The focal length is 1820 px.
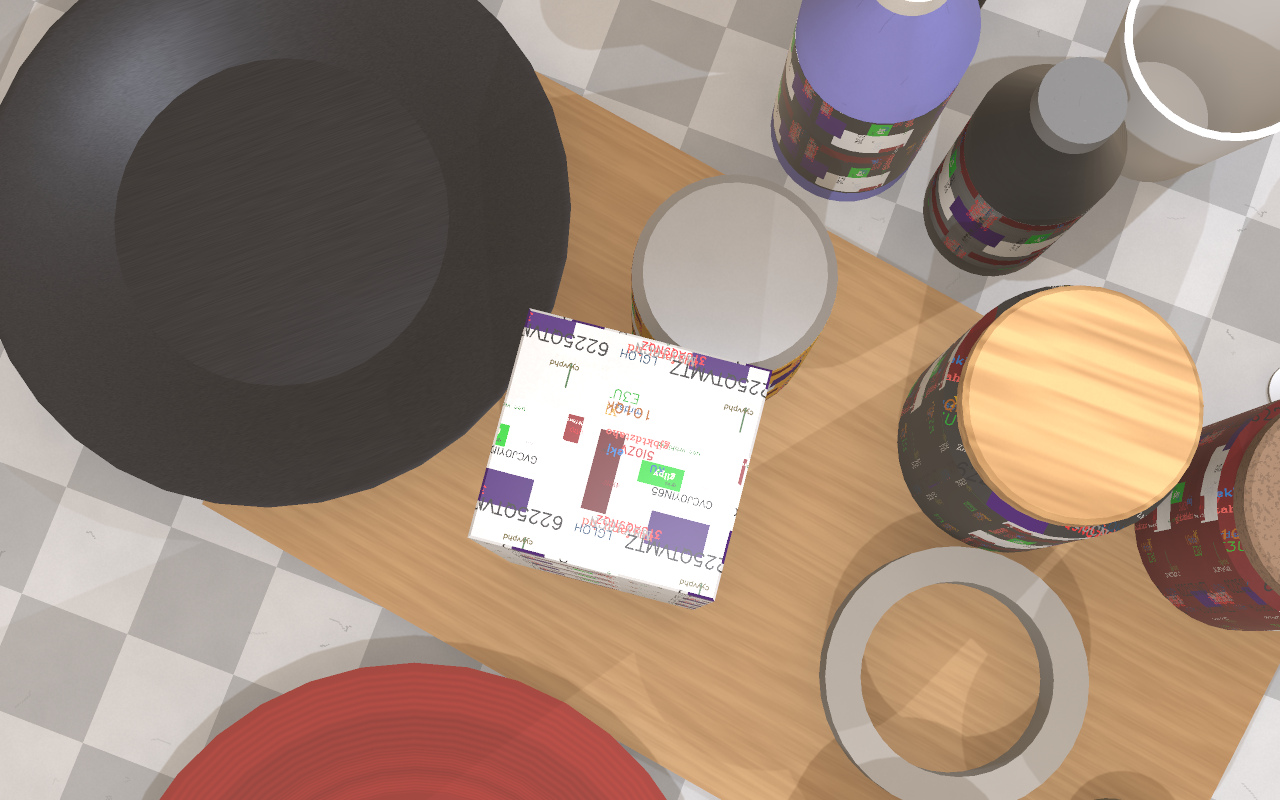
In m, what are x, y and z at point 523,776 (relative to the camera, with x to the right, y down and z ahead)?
(-0.046, 0.150, 0.723)

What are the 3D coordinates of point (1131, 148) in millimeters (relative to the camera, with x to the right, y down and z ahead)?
(195, -100, 723)

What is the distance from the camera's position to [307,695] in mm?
722

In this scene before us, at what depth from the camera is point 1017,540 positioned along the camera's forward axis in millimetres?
671

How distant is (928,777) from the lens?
2.328ft

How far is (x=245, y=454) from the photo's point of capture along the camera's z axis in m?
0.734

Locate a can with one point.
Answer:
(735,274)

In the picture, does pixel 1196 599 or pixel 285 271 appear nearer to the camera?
pixel 1196 599

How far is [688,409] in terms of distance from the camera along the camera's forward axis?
1.814 feet

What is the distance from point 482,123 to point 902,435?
215 millimetres

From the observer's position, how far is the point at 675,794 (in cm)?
73.4

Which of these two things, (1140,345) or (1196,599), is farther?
(1196,599)

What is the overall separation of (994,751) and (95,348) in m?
0.400

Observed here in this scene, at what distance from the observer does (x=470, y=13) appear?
751 mm

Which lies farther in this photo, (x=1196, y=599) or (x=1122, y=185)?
(x=1122, y=185)

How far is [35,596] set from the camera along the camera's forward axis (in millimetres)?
743

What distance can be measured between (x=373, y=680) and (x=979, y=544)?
247mm

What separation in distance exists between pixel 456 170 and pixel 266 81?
0.294ft
